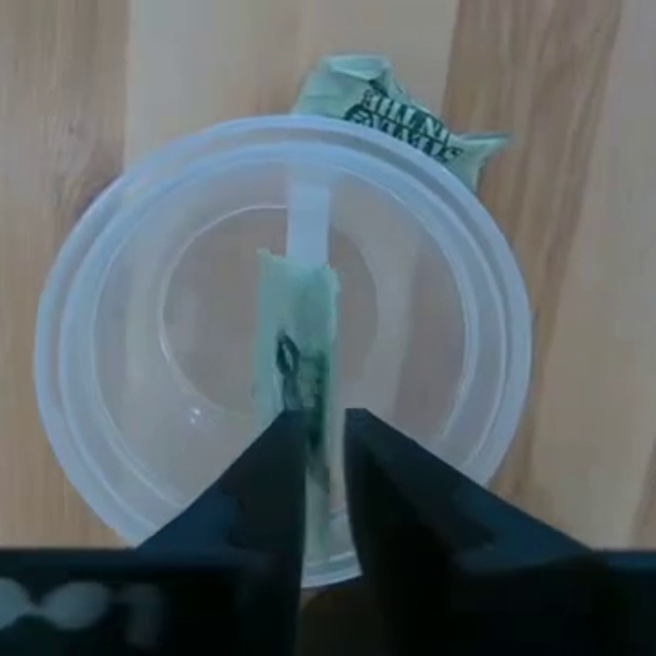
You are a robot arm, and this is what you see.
Input: Camera view: the pale green Stevia sachet located at <350, 92> left or right of the gripper?
Output: right
Input: How far does the hand need to go straight ahead to be even with the pale green Stevia sachet located at <350, 92>? Give it in metres.
Output: 0.078 m
